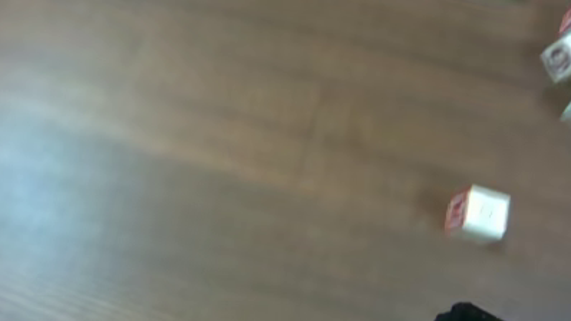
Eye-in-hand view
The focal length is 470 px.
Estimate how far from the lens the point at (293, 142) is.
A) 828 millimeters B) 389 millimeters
B
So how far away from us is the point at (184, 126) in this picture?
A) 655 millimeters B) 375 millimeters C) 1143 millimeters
B
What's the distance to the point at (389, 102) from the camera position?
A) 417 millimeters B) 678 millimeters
A
